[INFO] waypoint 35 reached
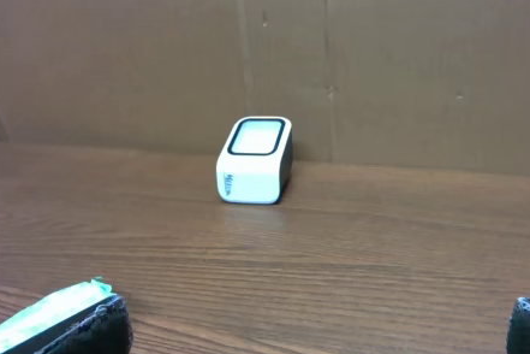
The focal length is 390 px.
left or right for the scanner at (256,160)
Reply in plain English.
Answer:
For the scanner at (256,160), it's left.
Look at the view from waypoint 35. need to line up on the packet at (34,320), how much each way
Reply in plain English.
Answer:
Go 0.219 meters to the left and 0.154 meters down.
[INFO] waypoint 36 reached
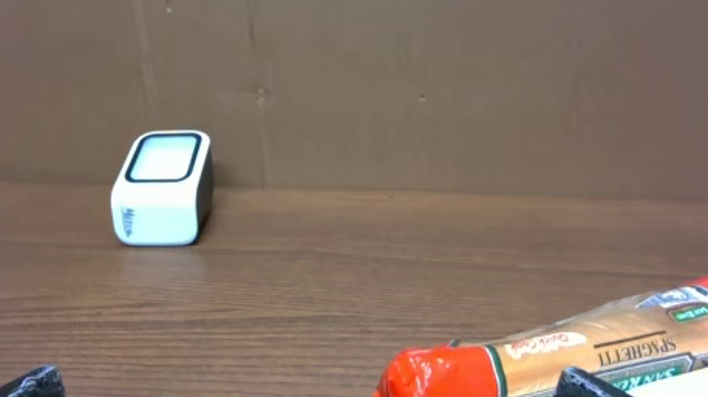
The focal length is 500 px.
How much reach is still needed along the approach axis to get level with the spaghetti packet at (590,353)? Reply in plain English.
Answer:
Looks like 0.152 meters.
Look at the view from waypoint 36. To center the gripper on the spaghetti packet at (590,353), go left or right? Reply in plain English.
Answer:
The answer is right.
